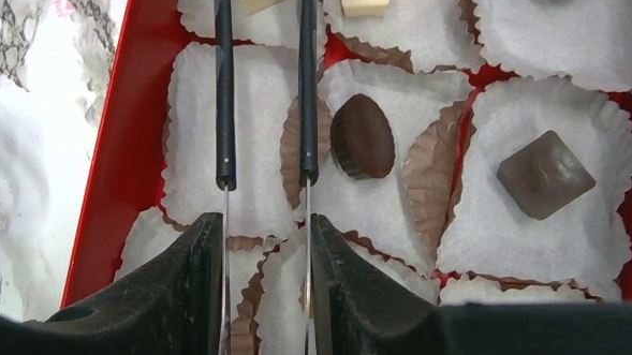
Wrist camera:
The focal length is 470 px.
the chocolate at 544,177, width roughly 0.028 m
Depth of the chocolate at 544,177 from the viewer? roughly 0.180 m
